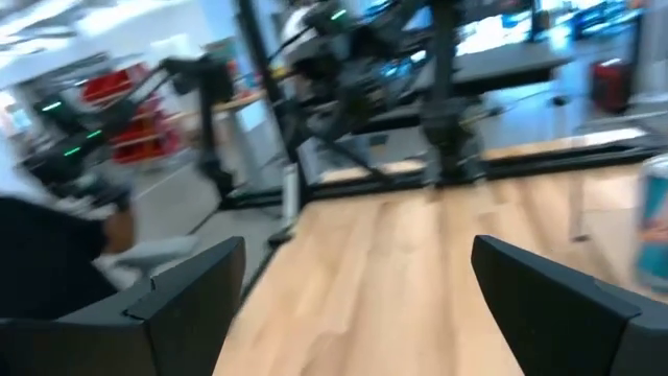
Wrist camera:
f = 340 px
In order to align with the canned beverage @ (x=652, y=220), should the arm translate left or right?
Right
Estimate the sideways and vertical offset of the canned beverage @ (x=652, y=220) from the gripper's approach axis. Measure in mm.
Right by 302 mm / down by 86 mm
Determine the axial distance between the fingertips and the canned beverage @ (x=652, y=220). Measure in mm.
About 199 mm
